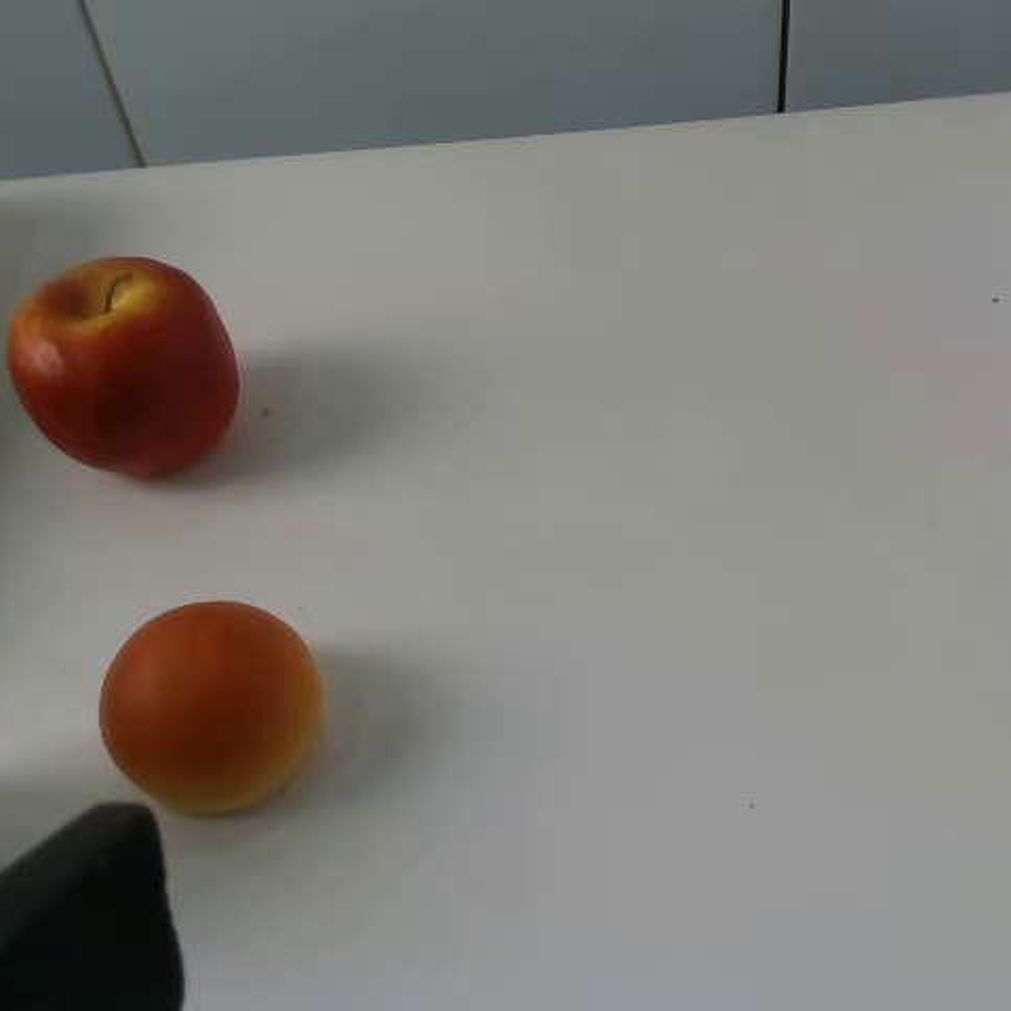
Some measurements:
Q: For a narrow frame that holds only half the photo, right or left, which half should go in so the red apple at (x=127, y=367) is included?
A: left
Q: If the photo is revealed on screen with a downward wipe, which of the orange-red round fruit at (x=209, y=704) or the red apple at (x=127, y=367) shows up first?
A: the red apple
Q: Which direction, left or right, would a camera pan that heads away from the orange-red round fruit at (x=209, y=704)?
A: right
